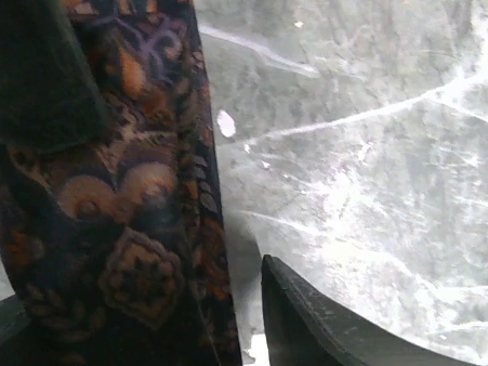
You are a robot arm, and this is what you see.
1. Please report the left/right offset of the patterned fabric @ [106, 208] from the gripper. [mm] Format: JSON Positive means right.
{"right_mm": -10}
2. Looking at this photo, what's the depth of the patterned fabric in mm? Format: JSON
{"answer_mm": 84}
